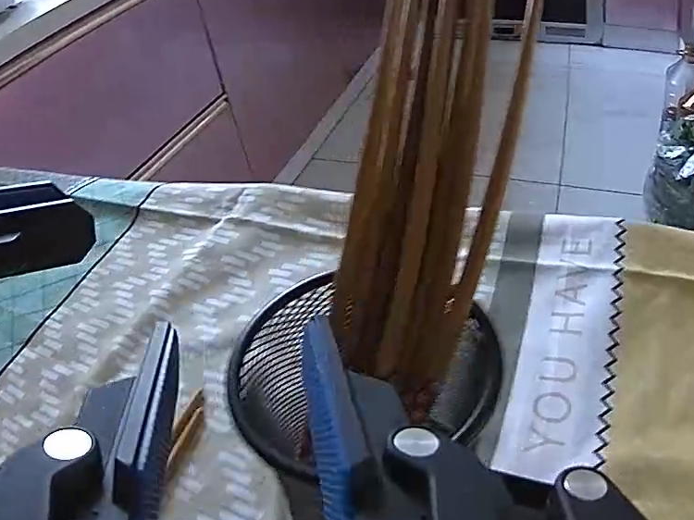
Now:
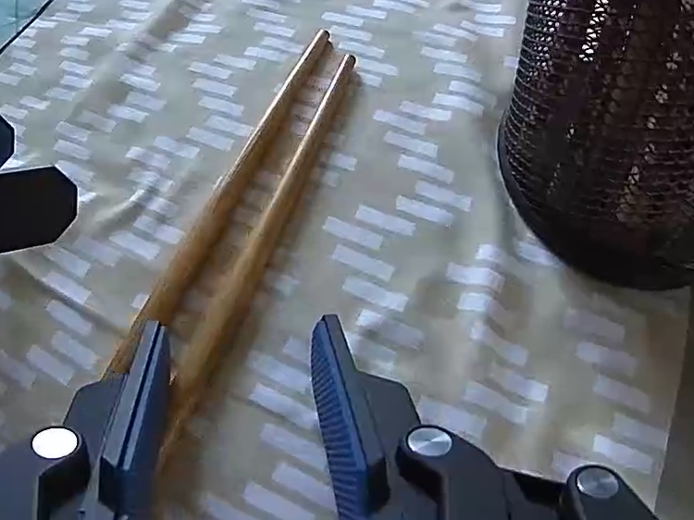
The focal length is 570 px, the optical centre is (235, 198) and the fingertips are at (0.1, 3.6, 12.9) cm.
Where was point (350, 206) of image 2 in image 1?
[193, 514]
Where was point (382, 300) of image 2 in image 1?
out of view
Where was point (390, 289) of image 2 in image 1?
out of view
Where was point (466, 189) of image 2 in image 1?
[261, 507]
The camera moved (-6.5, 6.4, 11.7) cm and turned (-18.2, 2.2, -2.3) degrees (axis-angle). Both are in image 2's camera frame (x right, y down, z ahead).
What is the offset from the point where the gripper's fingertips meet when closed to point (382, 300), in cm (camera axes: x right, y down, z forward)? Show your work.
Same point in image 1: out of view, so can't triangulate
Depth ≈ 13.3 cm
Right of the camera ≈ 3.6 cm
Down from the camera ≈ 2.5 cm
From the fingertips = (right, down, depth) − fingertips = (3.6, 2.5, 13.3) − (0.1, 3.6, 12.9) = (3.5, -1.1, 0.4) cm
Between the fingers? maybe
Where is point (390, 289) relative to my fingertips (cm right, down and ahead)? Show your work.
Same point in image 1: out of view, so can't triangulate
Depth ≈ 13.4 cm
Right of the camera ≈ 3.8 cm
Down from the camera ≈ 2.2 cm
From the fingertips = (right, down, depth) − fingertips = (3.8, 2.2, 13.4) − (0.1, 3.6, 12.9) = (3.7, -1.4, 0.5) cm
Between the fingers? maybe
